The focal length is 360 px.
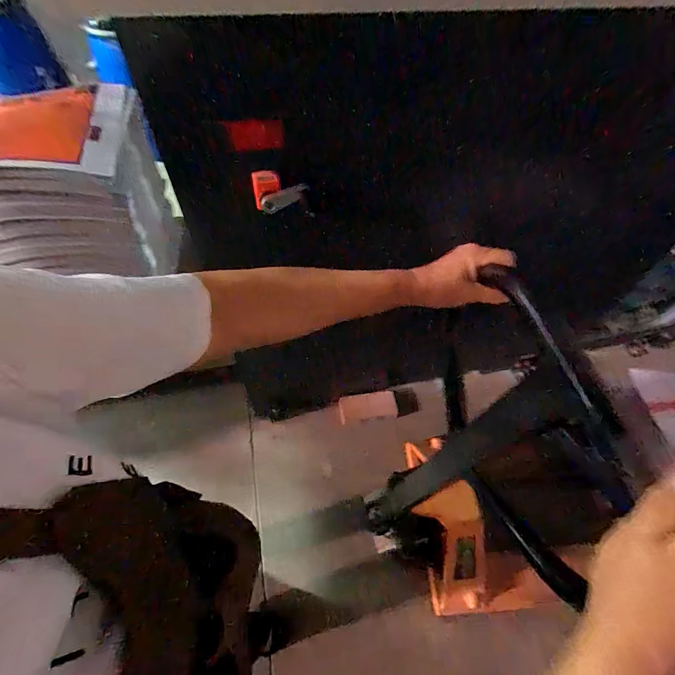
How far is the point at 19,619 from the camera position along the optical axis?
0.19 meters

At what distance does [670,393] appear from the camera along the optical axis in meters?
1.29

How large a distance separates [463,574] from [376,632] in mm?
367

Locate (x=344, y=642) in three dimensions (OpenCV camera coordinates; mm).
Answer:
(21, 976, 1161)

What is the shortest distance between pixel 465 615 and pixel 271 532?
68.2cm

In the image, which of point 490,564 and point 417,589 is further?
point 417,589

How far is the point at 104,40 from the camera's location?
180.0 cm

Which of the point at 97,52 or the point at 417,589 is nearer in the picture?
the point at 417,589

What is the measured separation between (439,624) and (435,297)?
1.20 metres

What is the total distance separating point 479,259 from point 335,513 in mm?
1197

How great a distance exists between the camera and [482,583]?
1056mm

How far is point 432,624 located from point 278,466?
72.7 cm

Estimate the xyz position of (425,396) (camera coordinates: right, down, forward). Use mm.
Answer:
(374, 250, 1531)

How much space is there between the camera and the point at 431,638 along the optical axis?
1.13 m

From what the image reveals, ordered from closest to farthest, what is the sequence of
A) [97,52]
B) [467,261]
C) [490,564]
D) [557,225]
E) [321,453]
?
1. [467,261]
2. [557,225]
3. [490,564]
4. [321,453]
5. [97,52]

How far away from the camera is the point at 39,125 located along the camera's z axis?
4.313ft

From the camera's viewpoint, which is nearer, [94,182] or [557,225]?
[557,225]

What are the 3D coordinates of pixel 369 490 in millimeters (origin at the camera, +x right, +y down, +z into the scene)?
(121, 573, 1362)

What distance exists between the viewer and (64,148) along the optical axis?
139.7cm

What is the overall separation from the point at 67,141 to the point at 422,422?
1750 millimetres

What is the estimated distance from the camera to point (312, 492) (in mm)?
1387

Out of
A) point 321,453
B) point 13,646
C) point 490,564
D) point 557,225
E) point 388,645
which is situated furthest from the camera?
point 321,453

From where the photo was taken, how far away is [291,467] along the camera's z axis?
1.45 m
